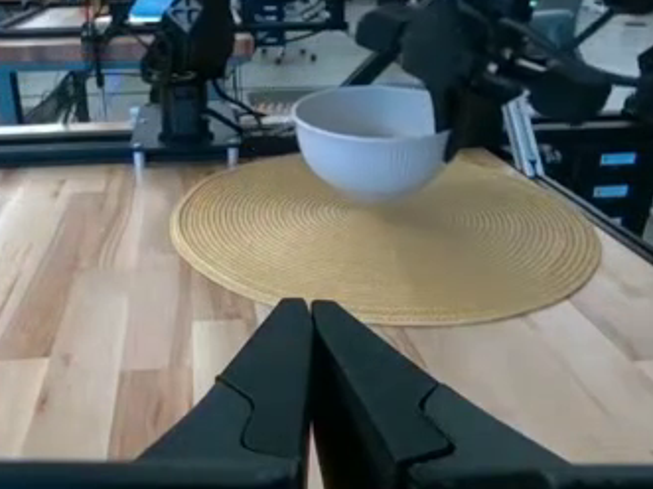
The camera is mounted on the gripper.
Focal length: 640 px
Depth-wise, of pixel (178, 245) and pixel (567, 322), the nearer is pixel (567, 322).
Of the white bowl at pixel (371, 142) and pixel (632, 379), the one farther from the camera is the white bowl at pixel (371, 142).
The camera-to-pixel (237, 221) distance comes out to 58.5 centimeters.
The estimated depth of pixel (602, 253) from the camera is 55.5 centimeters.
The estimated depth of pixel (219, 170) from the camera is 72.0 centimeters.
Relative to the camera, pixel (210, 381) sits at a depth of 38.1 centimeters.
